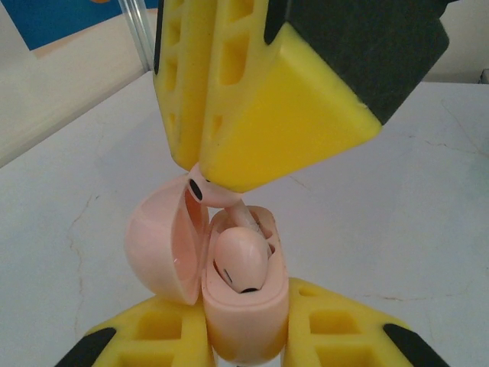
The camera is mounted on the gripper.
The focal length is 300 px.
Is the pink earbud @ [240, 250] wider than 0.03 meters across? Reply YES or NO.
NO

Would the pink oval plastic charging case @ [170, 236] have to shift to the right or to the left to be centred horizontally in the shot?
right

